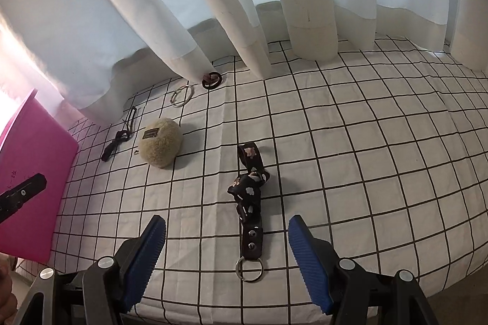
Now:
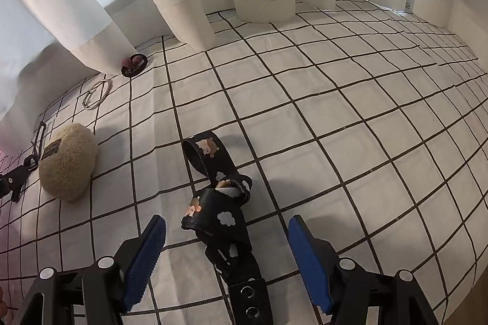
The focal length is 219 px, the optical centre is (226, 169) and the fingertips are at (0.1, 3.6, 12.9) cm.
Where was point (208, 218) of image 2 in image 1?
[241, 188]
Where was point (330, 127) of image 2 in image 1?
[328, 152]
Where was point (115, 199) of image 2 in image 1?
[190, 171]
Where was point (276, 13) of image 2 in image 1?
[320, 54]
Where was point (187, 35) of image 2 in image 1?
[251, 65]
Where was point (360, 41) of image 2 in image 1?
[381, 85]
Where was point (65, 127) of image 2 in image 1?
[159, 119]
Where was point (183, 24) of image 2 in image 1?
[248, 60]
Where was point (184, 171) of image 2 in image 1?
[235, 162]
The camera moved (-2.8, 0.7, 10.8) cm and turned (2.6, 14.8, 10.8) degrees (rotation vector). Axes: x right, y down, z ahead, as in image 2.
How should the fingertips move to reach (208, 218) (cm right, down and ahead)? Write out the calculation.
In image 1: (241, 188)
Lens distortion: small
Corrected for the turn = (241, 188) rotated by (-2.6, -14.8, -10.8) degrees = (189, 201)
Shift in x = 189 - 208 = -19 px
Pixels from centre = 189 - 226 = -37 px
Depth = (focal length * move right - pixels from centre * move ahead) / shift = (219 * (-2.8) - (-37) * 10.8) / (-19) = (-613.2 - (-399.6)) / (-19) = -213.6 / (-19) = 11.2 cm
Right of the camera = (x - centre x) * depth / focal length = (208 - 226) * 11.2 / 219 = -0.9 cm
Down from the camera = (y - centre y) * depth / focal length = (218 - 169) * 11.2 / 219 = 2.5 cm
Offset = (right, down, depth) - fingertips = (-0.9, 2.5, 11.2) - (0.1, 3.6, 12.9) = (-1.0, -1.1, -1.7) cm
If I closed now, would that point be between the fingertips? maybe
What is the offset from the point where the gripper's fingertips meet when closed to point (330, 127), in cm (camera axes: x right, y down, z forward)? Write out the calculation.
In image 1: (328, 152)
Lens distortion: large, but it mostly cancels out here
Corrected for the turn = (328, 152) rotated by (-2.6, -14.8, -10.8) degrees = (262, 151)
Shift in x = 262 - 330 = -68 px
Pixels from centre = 262 - 226 = 36 px
Depth = (focal length * move right - pixels from centre * move ahead) / shift = (219 * (-2.8) - 36 * 10.8) / (-68) = (-613.2 - 388.8) / (-68) = -1002 / (-68) = 14.7 cm
Right of the camera ≈ 7.6 cm
Down from the camera ≈ -3.1 cm
Offset = (right, down, depth) - fingertips = (7.6, -3.1, 14.7) - (0.1, 3.6, 12.9) = (7.5, -6.7, 1.8) cm
If I closed now, would that point be between the fingertips? no
